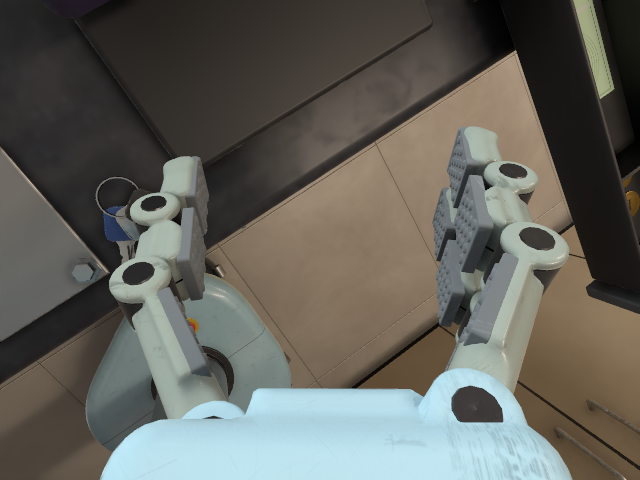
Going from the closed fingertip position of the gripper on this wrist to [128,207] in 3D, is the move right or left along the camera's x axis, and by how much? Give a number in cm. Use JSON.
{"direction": "left", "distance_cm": 12.2}

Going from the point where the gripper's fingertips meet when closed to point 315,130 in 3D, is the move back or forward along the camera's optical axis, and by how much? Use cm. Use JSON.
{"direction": "forward", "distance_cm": 12.0}

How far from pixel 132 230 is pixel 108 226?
0.015 m

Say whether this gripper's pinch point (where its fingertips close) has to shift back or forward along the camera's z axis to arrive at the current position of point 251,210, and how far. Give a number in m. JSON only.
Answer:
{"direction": "forward", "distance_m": 0.120}

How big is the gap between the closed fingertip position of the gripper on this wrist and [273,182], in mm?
126

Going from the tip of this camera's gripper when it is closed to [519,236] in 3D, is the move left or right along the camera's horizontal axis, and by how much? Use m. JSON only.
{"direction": "right", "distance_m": 0.045}

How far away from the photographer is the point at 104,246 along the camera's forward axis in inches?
9.48

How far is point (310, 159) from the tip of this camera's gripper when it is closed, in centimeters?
12.9

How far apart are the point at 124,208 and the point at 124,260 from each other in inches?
1.37

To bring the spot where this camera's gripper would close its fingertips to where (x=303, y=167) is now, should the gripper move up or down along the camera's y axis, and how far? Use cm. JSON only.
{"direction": "up", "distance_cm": 3.0}

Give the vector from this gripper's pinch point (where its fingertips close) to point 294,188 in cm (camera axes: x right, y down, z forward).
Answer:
(-2.1, -1.6, 12.7)

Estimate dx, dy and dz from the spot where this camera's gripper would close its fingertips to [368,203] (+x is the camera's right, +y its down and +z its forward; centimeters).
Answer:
(16.1, -10.1, 110.9)

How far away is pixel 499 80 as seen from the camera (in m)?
1.300

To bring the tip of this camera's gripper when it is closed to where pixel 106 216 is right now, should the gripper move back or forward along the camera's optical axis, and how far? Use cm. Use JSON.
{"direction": "forward", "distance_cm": 9.1}

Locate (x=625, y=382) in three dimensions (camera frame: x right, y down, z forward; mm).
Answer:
(701, 327, 854)

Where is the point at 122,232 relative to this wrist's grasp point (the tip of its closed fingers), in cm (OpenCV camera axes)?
(-12.9, 1.7, 9.6)

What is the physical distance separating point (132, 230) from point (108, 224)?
1.5 cm

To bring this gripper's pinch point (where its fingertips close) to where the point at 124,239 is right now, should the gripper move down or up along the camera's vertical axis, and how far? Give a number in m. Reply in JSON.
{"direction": "down", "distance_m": 0.021}

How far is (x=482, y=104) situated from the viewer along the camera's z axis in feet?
4.265

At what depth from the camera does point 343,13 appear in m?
0.238
